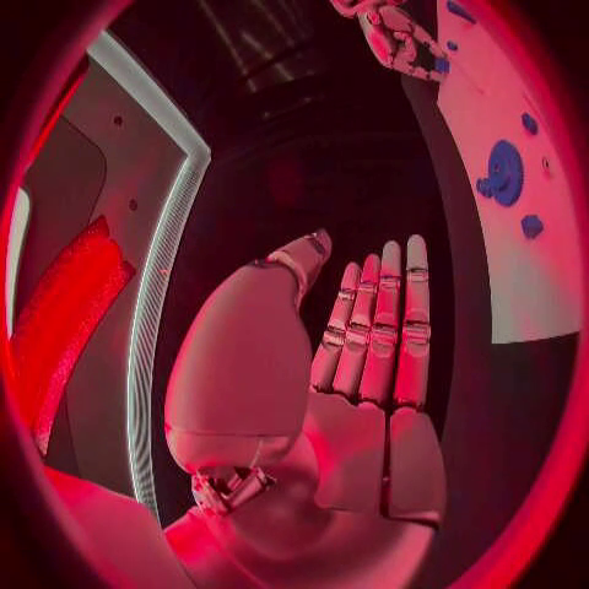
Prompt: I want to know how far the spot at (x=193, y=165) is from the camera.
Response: ~112.1 cm

